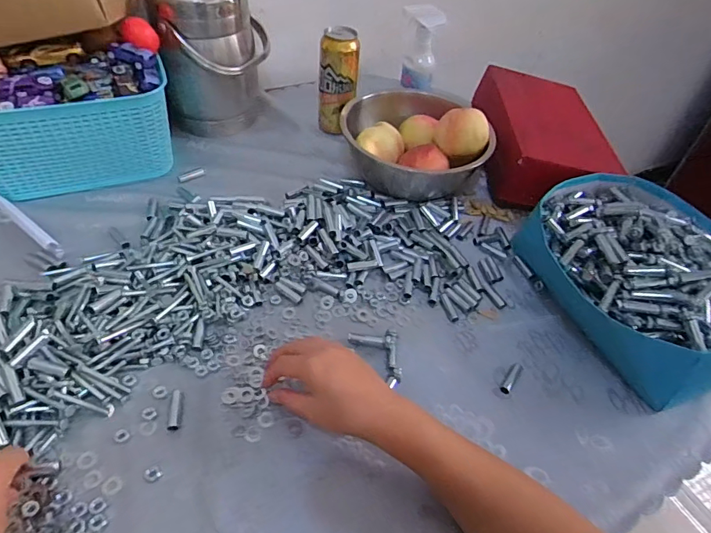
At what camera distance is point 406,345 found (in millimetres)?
534

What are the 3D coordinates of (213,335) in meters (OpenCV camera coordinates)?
(-0.161, 0.079, 0.527)

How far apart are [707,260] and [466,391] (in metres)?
0.326

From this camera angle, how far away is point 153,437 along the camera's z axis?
44.9 centimetres

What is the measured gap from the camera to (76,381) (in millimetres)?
463

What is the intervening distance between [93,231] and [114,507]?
364 mm

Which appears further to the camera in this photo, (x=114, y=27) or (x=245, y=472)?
(x=114, y=27)

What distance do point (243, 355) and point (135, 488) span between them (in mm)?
158

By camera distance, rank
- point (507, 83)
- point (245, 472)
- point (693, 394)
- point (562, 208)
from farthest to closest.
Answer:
point (507, 83) > point (562, 208) > point (693, 394) > point (245, 472)

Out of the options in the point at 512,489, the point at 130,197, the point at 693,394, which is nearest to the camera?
the point at 512,489

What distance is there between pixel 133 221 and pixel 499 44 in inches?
51.92

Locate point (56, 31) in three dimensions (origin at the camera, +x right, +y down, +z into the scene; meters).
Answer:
(-0.377, -0.296, 0.590)

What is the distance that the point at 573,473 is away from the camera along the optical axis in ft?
1.485

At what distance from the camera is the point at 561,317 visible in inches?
22.95

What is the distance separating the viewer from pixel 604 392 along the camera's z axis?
20.53 inches

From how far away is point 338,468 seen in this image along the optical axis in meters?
0.443

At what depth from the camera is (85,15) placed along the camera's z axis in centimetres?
58.2

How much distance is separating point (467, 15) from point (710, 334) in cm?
137.0

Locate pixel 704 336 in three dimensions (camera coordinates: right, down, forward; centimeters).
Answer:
(37.0, 7.4, 48.3)

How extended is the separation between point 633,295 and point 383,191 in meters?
0.361

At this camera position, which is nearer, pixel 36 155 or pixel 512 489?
pixel 512 489

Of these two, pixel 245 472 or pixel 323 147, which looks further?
pixel 323 147

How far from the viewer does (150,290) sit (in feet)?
1.742
